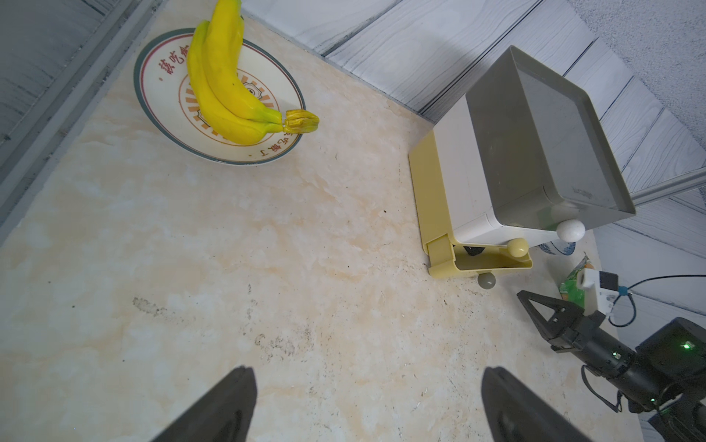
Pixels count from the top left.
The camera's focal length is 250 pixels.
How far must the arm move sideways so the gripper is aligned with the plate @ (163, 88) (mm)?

243 millimeters to the left.

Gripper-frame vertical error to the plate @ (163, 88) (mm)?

99 millimeters up.

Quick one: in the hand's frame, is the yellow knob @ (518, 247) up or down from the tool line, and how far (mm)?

87 millimeters down.

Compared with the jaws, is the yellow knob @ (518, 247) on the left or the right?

Right.

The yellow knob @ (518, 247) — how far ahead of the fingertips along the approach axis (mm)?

About 239 millimeters.

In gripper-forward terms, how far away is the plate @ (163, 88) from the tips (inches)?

About 11.2 inches.

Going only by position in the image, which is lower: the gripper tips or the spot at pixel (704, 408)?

The spot at pixel (704, 408).

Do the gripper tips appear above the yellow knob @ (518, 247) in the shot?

No.

